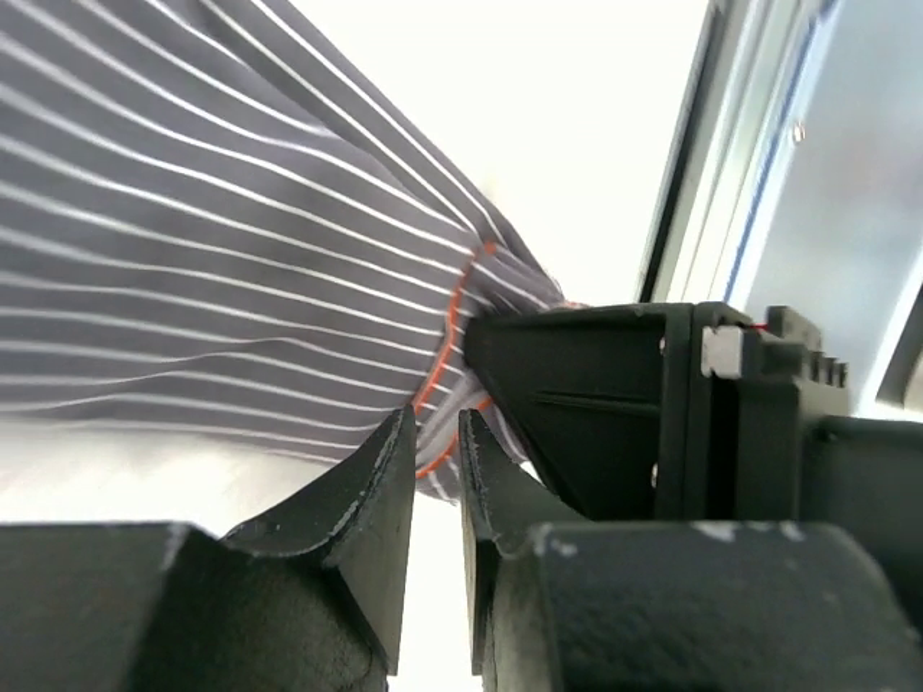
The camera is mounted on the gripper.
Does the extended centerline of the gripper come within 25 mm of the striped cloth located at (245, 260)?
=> no
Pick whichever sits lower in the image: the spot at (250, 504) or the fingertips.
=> the spot at (250, 504)
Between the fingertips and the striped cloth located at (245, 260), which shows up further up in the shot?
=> the striped cloth located at (245, 260)
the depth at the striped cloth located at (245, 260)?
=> about 123 mm
